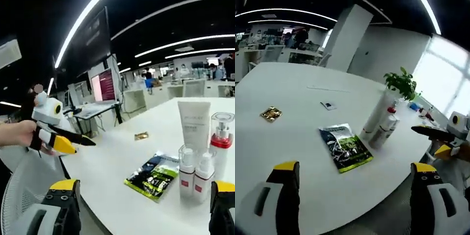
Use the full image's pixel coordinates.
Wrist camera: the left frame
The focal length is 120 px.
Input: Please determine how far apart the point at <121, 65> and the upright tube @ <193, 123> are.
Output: 571.1 centimetres
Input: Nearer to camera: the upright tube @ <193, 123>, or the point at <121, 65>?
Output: The upright tube @ <193, 123>
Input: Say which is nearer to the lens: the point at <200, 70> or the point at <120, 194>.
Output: The point at <120, 194>
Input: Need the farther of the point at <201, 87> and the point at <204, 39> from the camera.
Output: The point at <204, 39>
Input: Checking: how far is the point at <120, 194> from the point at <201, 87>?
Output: 204.4 centimetres
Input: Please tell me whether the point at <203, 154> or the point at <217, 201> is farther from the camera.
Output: The point at <203, 154>
